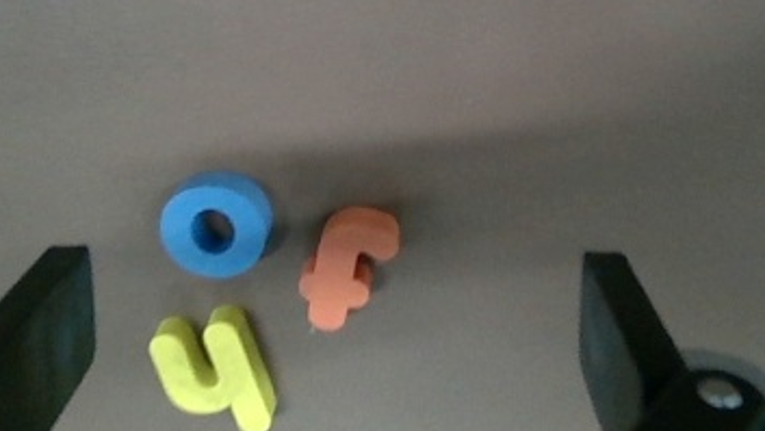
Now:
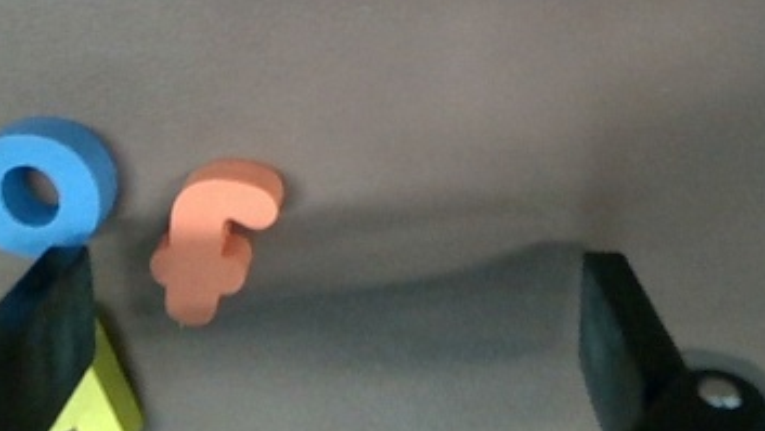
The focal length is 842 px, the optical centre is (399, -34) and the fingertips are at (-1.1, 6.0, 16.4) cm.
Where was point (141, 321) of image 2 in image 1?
[283, 324]
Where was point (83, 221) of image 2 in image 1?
[252, 249]
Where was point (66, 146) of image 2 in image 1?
[236, 192]
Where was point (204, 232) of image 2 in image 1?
[341, 261]
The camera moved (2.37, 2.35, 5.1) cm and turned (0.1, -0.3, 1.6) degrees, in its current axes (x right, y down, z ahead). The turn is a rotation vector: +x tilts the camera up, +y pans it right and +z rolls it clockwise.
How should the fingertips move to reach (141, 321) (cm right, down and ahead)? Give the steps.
Same point in image 1: (283, 324)
Lens distortion: small
With the camera's turn undone = (283, 324) rotated by (-0.1, 0.3, -1.6) degrees = (297, 329)
Parallax in x = 297 - 141 = 156 px
Pixels from centre = 297 - 399 = -102 px
Depth = (focal length · move right - pixels from centre · move ahead) / parallax = (842 · 2.37 - (-102) · 5.1) / 156 = (1995.54 - (-520.2)) / 156 = 2515.74 / 156 = 16.1 cm
Right of the camera = (x - centre x) · depth / focal length = (141 - 399) · 16.1 / 842 = -4.9 cm
Down from the camera = (y - centre y) · depth / focal length = (321 - (-34)) · 16.1 / 842 = 6.8 cm
Offset = (right, down, depth) - fingertips = (-4.9, 6.8, 16.1) - (-1.1, 6.0, 16.4) = (-3.8, 0.8, -0.3) cm
Between the fingers? maybe
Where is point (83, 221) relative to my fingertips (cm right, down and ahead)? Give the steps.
Same point in image 1: (252, 249)
Lens distortion: small
With the camera's turn undone = (252, 249) rotated by (-0.1, 0.3, -1.6) degrees = (264, 254)
Parallax in x = 264 - 83 = 181 px
Pixels from centre = 264 - 399 = -135 px
Depth = (focal length · move right - pixels from centre · move ahead) / parallax = (842 · 2.37 - (-135) · 5.1) / 181 = (1995.54 - (-688.5)) / 181 = 2684.04 / 181 = 14.8 cm
Right of the camera = (x - centre x) · depth / focal length = (83 - 399) · 14.8 / 842 = -5.6 cm
Down from the camera = (y - centre y) · depth / focal length = (221 - (-34)) · 14.8 / 842 = 4.5 cm
Offset = (right, down, depth) - fingertips = (-5.6, 4.5, 14.8) - (-1.1, 6.0, 16.4) = (-4.5, -1.5, -1.6) cm
Between the fingers? maybe
